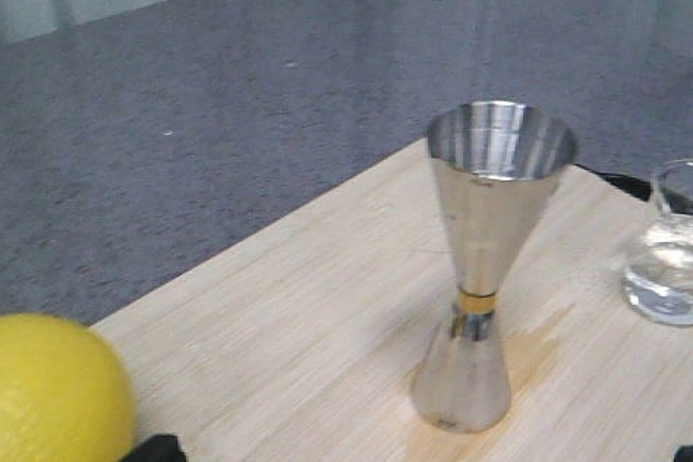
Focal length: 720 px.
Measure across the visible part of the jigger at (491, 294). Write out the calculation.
True size ≈ 12.2 cm
Endpoints: (483, 428), (504, 102)
Size in the image = √((504 - 483)² + (428 - 102)²) = 327 px
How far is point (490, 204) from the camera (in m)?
0.211
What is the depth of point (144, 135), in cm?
45.8
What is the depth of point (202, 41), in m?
0.574
